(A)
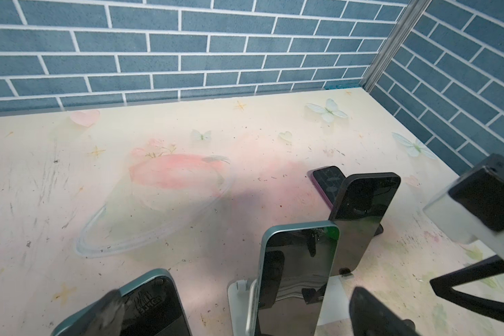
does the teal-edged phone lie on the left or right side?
left
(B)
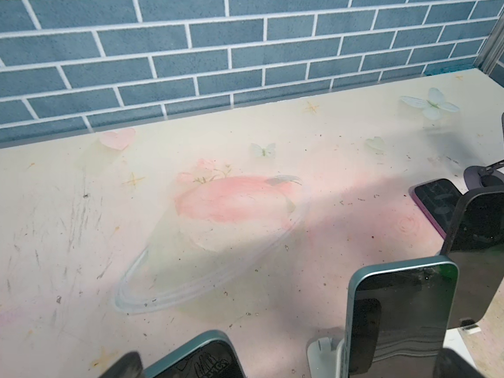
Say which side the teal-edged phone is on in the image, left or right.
right
